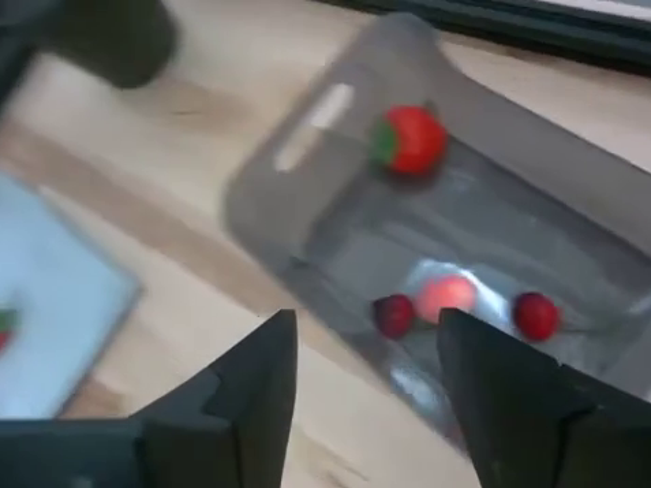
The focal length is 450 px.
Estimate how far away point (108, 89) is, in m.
0.38
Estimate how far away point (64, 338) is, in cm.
31.0
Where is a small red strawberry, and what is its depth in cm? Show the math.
Position in the image: (393, 308)
Endpoints: (375, 323), (414, 310)
Span in the image = sqrt((414 - 375)**2 + (323 - 310)**2) = 41 px
Physical span ~ 2.3 cm
Distance = focal length * physical span / span in the image = 450 * 2.3 / 41 = 25.2 cm
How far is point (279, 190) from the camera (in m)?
0.23
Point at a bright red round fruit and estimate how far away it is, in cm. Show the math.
Position in the image: (535, 315)
Endpoints: (517, 297), (553, 334)
Span in the image = sqrt((553 - 517)**2 + (334 - 297)**2) = 52 px
Physical span ~ 2.4 cm
Distance = focal length * physical span / span in the image = 450 * 2.4 / 52 = 20.8 cm
